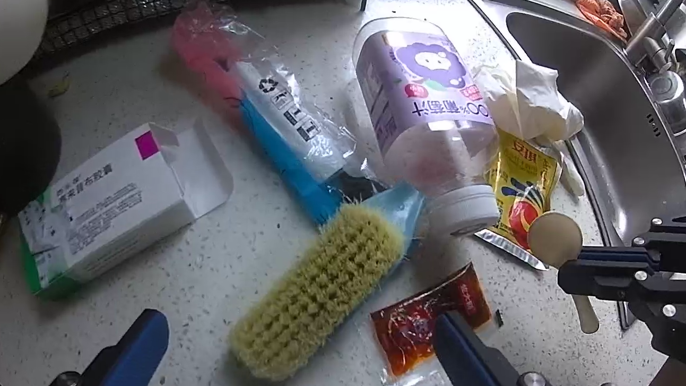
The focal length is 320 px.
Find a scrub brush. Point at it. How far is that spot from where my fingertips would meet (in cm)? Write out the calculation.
Where the fingertips would meet: at (298, 302), depth ≈ 13.1 cm
Scrub brush: at (320, 291), depth ≈ 12.8 cm
Ahead = object depth − fingertip depth = 12.8 − 13.1 = -0.3 cm
Right of the fingertips ≈ 0.9 cm
Down from the fingertips ≈ -0.5 cm
Distance = √(ahead² + right² + down²) = √((-0.3)² + 0.9² + (-0.5)²) = 1.1 cm
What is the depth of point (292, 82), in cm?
16.6
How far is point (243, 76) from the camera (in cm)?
16.8
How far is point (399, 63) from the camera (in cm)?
15.1
